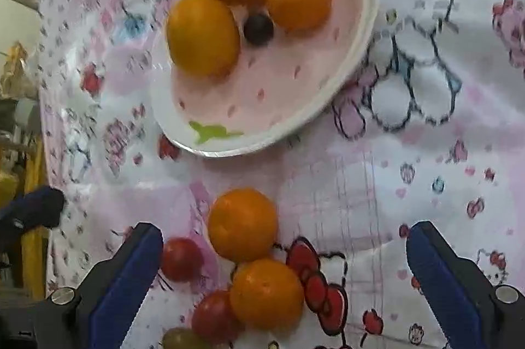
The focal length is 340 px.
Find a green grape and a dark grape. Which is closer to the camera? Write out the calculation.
Green grape: at (186, 347), depth ≈ 18.2 cm
Dark grape: at (257, 28), depth ≈ 23.7 cm
Depths: 18.2 < 23.7
Answer: green grape
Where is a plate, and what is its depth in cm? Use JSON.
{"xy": [341, 78], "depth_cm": 17.5}
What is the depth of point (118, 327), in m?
0.073
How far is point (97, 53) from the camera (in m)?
0.334
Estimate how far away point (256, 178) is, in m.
0.215
